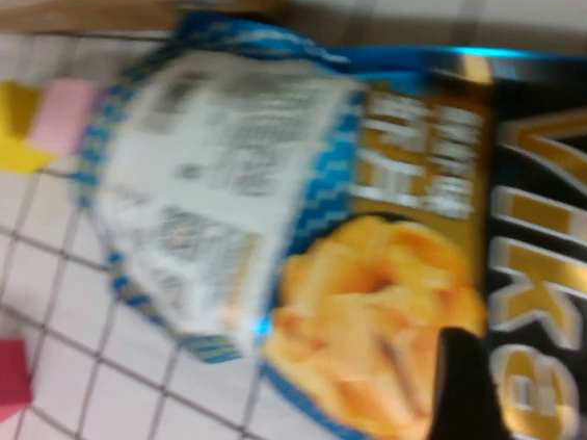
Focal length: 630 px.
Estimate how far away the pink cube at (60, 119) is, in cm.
31.5
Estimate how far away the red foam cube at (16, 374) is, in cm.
32.4
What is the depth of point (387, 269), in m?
0.19
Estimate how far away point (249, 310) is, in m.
0.21
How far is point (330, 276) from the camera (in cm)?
19.6
